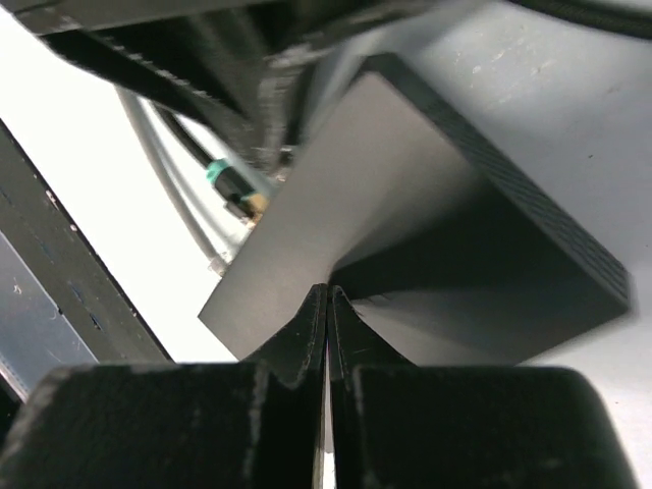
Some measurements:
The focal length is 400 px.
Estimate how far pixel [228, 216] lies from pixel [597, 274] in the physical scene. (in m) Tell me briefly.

Measured point to point, pixel [597, 274] and pixel [228, 216] are 0.160 m apart.

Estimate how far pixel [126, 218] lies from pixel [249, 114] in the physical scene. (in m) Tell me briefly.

Measured point to point, pixel [249, 114] and pixel [126, 218] are 0.172 m apart.

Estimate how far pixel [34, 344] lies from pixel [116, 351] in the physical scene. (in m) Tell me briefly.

Measured point to point, pixel [116, 351] and pixel [34, 344] are 0.203 m apart.

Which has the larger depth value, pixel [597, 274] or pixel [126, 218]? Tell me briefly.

Of the pair pixel [597, 274] and pixel [126, 218], the one farther out is pixel [126, 218].

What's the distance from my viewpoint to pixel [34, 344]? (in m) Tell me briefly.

The distance between the lens and pixel [34, 344] is 0.464 m.

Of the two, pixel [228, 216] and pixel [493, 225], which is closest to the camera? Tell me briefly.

Comparing pixel [228, 216] and pixel [493, 225], the smaller distance from the camera belongs to pixel [493, 225].

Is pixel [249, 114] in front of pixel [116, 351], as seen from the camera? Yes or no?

Yes.

